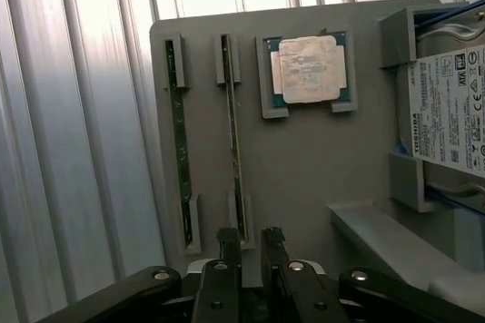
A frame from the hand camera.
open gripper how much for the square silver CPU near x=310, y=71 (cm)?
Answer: about 4.2 centimetres
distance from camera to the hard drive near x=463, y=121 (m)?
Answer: about 0.178 metres
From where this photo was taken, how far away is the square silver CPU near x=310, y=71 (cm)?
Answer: about 23.7 centimetres
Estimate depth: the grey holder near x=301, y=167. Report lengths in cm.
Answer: about 25.5 centimetres
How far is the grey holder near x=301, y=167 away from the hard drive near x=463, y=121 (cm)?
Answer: about 10.6 centimetres
